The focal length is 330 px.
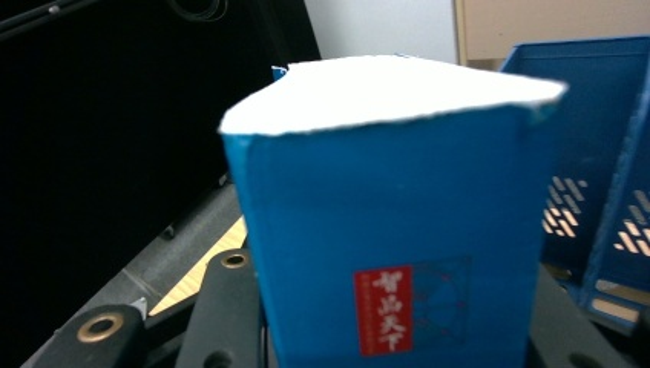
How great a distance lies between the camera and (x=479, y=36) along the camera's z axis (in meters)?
1.323

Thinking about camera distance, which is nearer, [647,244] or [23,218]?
[647,244]

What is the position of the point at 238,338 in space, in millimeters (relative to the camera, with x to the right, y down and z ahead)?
(-16, 29, 61)

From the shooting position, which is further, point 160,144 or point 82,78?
point 160,144

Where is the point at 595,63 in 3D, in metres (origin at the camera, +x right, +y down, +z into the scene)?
(0.206, -0.091, 0.251)

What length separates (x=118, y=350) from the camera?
0.060 metres

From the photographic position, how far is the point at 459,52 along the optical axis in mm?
1396

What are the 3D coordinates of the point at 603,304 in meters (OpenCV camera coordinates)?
(0.296, 0.128, 0.350)

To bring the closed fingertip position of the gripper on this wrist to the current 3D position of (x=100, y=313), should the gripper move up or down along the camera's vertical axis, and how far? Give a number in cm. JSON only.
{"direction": "down", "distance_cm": 2.0}

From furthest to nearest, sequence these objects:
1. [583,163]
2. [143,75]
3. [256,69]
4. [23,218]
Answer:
[256,69]
[143,75]
[23,218]
[583,163]

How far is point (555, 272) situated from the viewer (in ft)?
1.280

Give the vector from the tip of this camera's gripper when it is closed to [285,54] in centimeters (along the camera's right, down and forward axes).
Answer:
(-18.2, -59.4, 140.0)

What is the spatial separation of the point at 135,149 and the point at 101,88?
0.268 meters

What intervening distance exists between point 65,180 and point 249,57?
934 millimetres

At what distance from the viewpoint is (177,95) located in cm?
142.7

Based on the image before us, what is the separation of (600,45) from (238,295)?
1.005 ft

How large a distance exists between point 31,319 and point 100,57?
39.45 inches

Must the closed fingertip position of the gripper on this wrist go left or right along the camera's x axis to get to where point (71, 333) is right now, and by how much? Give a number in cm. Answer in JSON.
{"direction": "left", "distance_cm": 5.7}

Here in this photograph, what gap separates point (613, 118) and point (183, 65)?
4.834 feet

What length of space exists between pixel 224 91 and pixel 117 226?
76.5 cm

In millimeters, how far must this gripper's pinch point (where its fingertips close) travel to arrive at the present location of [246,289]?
50

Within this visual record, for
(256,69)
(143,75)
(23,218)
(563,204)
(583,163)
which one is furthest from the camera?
(256,69)

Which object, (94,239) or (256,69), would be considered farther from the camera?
(256,69)

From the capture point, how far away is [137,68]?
126.1 cm

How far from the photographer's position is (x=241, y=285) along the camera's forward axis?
7.5 centimetres

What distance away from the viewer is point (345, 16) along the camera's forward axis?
154.2 centimetres

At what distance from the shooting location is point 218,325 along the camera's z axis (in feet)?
0.211
